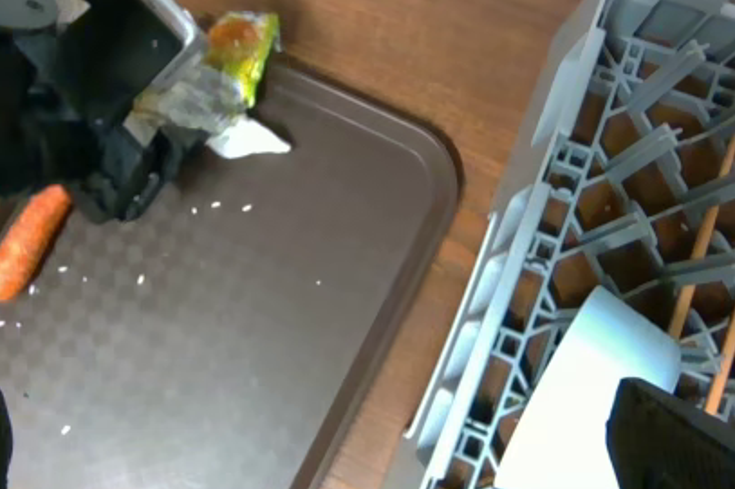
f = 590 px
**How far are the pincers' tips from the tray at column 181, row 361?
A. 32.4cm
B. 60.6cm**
A.

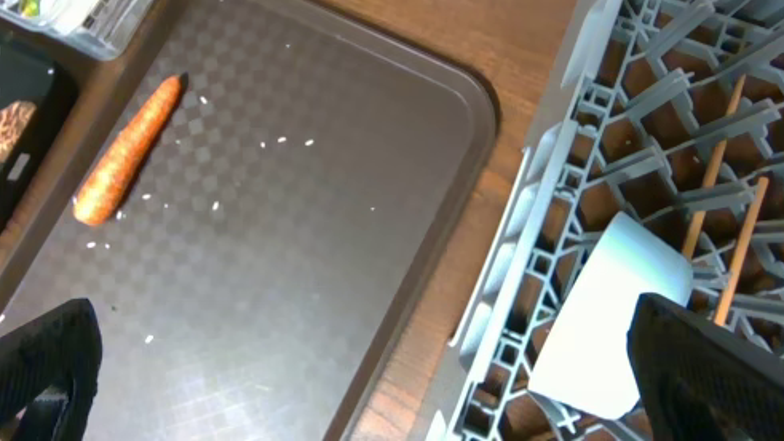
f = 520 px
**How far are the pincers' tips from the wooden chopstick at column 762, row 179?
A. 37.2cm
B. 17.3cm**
A.

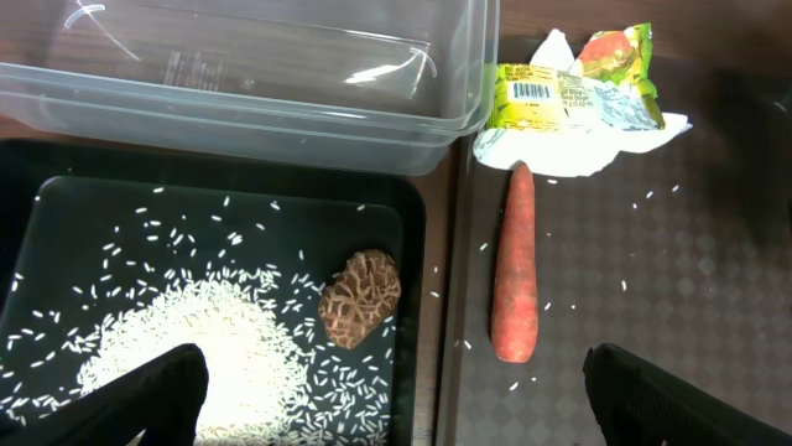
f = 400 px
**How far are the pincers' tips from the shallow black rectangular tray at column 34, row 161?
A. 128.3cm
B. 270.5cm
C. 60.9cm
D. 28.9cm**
D.

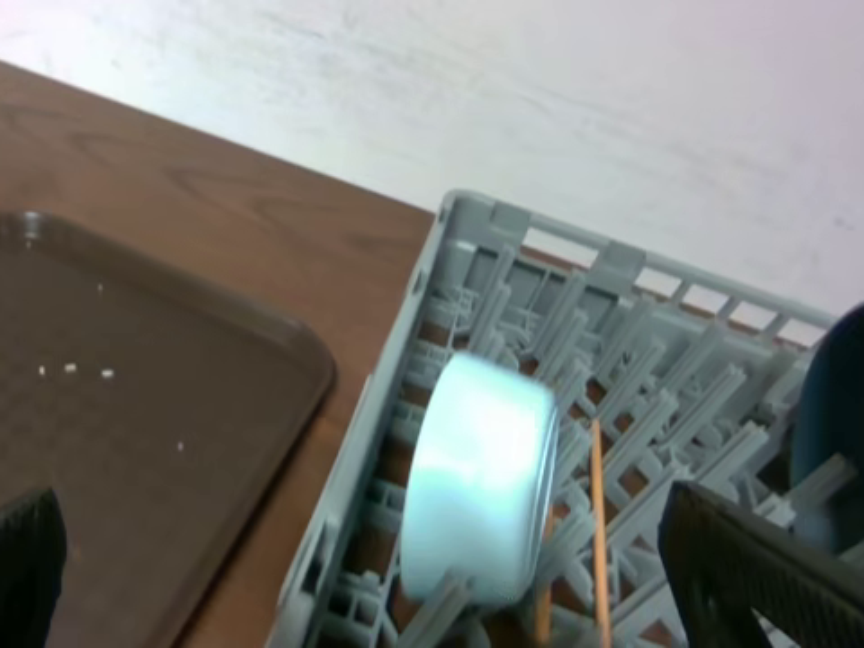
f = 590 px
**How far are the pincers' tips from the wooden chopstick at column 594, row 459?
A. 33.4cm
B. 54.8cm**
A.

